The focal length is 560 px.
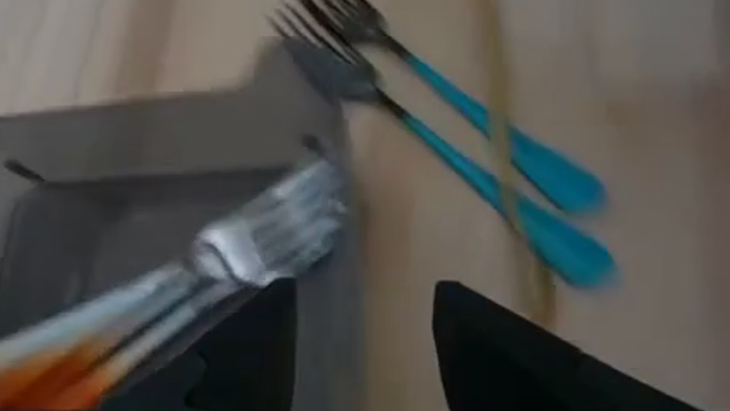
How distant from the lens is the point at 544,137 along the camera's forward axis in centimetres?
22.7

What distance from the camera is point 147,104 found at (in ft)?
0.88

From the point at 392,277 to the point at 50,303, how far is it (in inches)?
6.09

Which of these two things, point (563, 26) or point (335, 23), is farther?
point (335, 23)

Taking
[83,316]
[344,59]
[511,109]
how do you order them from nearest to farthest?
[83,316] < [511,109] < [344,59]

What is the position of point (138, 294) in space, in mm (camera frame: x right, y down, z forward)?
(-89, 35, 213)

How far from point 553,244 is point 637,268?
0.03m

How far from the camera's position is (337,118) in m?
0.24

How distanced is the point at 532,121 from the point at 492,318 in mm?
158

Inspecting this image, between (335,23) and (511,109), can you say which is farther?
(335,23)

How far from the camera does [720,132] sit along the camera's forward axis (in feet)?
0.71

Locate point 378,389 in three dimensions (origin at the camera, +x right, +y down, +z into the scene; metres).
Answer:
(0.005, 0.068, 0.206)

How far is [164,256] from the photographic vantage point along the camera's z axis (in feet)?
0.78

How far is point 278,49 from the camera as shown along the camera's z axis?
26.3 centimetres

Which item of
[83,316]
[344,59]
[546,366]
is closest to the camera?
[546,366]

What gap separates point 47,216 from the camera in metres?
0.26

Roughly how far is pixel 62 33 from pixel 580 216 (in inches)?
10.87

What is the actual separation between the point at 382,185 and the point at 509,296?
6.6 cm

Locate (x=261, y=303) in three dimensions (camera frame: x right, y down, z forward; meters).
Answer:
(-0.017, 0.016, 0.090)

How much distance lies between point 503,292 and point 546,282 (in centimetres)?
1.6

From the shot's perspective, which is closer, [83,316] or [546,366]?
[546,366]

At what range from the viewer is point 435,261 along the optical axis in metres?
0.22

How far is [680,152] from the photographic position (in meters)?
0.21
